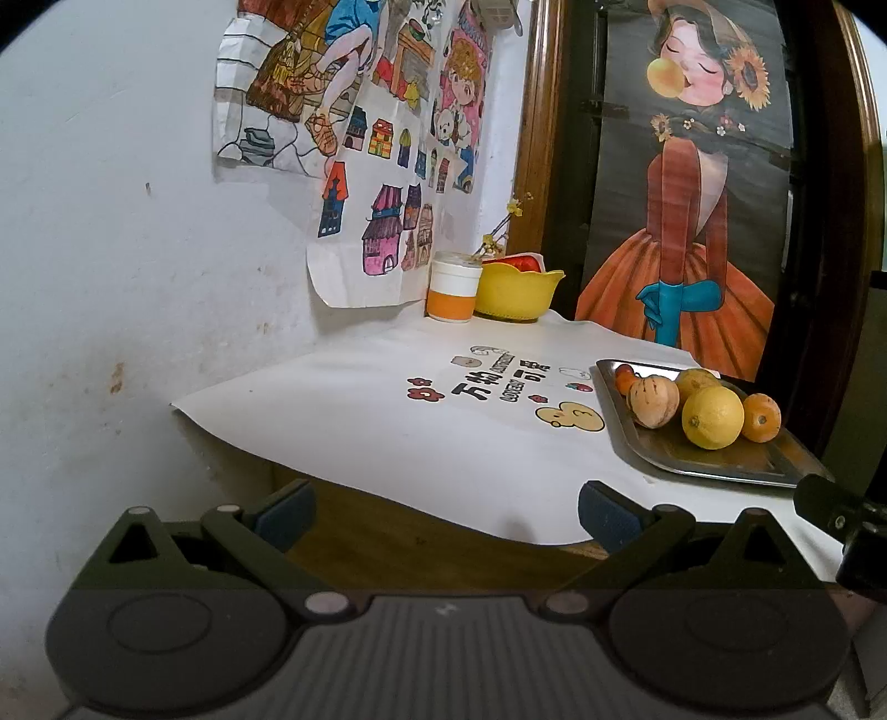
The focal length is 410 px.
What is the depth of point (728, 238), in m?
0.882
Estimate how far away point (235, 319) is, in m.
0.296
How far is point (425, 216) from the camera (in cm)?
58.5
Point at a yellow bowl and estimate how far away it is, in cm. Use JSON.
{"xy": [509, 293], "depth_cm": 69.3}
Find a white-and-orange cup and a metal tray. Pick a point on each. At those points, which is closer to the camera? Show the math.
White-and-orange cup: at (454, 271), depth ≈ 62.8 cm
Metal tray: at (777, 463), depth ≈ 27.3 cm
Comparison: 27.3 < 62.8
Closer: metal tray
